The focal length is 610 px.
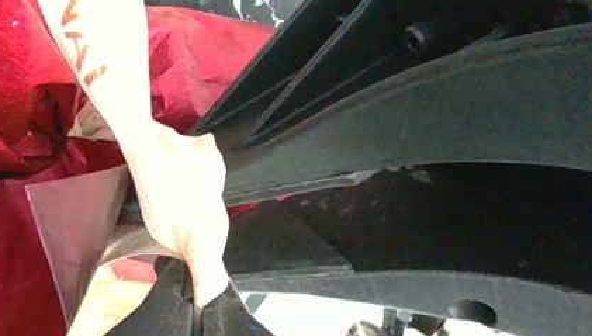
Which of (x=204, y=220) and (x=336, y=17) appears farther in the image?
(x=336, y=17)

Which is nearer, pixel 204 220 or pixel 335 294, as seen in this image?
pixel 204 220

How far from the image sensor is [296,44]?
0.16 meters

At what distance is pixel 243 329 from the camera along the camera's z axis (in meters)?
0.10

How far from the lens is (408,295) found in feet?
0.45

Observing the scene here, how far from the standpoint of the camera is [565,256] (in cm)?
12.3

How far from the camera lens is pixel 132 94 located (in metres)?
0.12

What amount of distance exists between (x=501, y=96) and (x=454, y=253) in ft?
0.15

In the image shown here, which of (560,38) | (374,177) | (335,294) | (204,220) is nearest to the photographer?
(560,38)

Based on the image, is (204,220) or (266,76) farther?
(266,76)

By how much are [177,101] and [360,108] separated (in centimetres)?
6.1

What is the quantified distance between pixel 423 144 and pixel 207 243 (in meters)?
0.04

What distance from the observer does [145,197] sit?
120 mm

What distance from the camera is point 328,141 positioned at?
12.3 cm

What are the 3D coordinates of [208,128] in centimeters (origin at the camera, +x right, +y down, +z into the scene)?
(-2.2, -1.0, 14.9)

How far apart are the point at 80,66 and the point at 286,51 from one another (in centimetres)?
5.8

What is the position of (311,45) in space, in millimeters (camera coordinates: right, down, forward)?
(3, -31, 159)

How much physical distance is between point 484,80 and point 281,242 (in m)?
0.07

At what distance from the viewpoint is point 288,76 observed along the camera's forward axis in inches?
6.24

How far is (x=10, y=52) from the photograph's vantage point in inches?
4.71

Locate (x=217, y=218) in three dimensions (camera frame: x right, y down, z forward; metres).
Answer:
(-0.016, 0.010, 0.121)

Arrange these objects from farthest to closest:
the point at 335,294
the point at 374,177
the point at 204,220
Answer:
the point at 374,177
the point at 335,294
the point at 204,220
